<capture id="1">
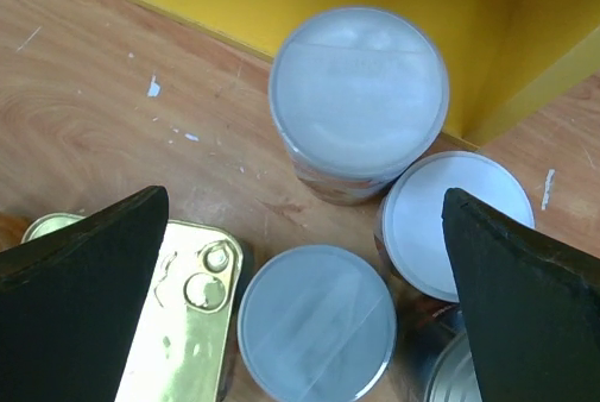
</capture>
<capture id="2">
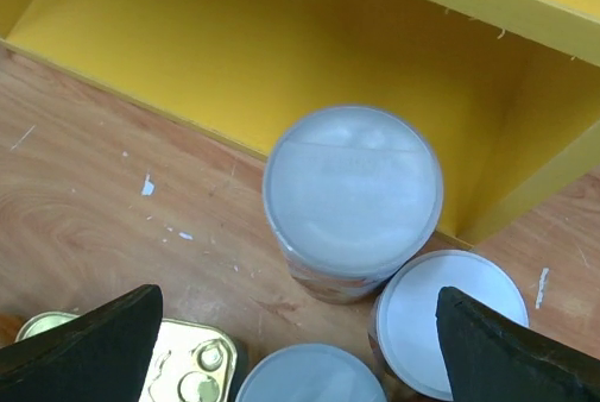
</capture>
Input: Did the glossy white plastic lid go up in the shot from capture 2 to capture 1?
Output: Yes
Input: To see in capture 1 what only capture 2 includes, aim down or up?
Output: Up
